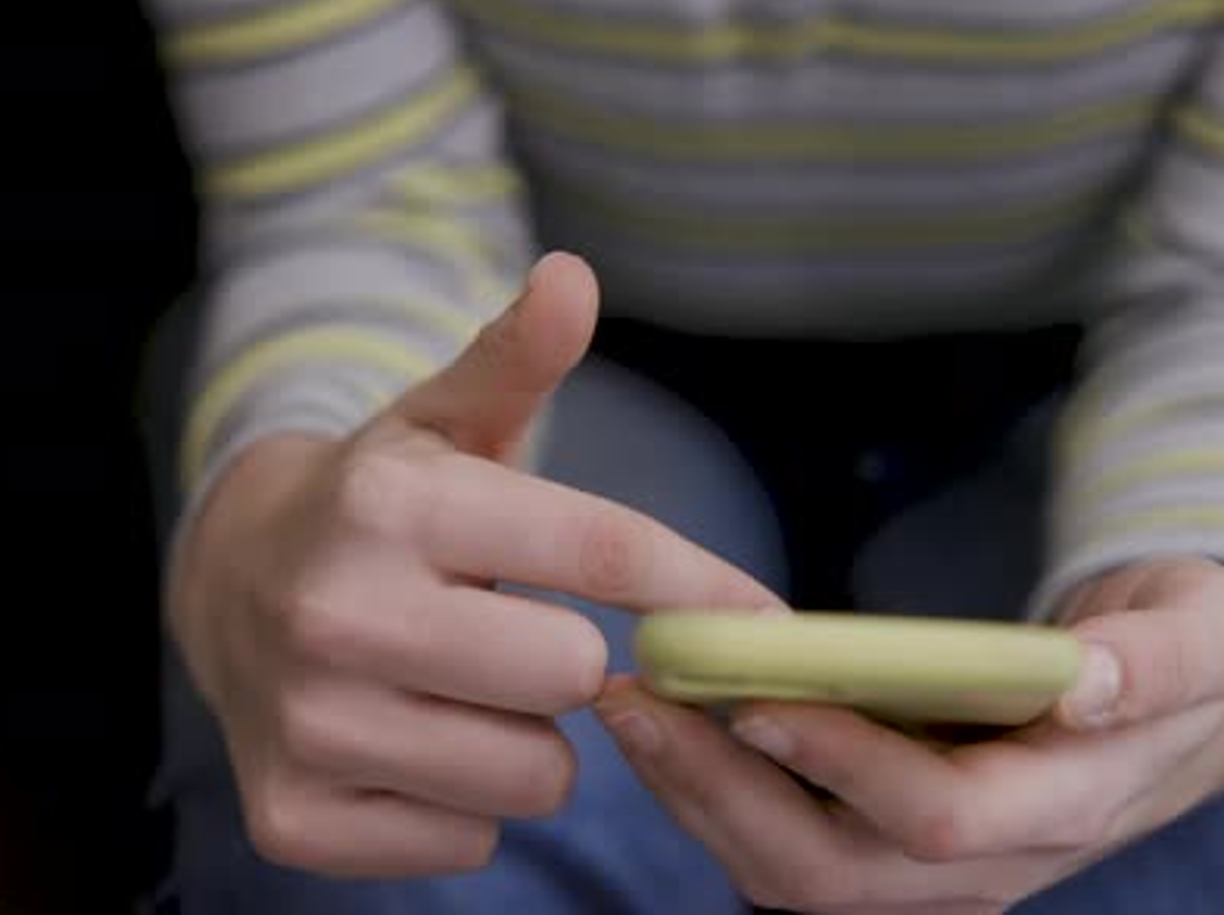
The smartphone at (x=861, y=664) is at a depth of 52.7 centimeters.
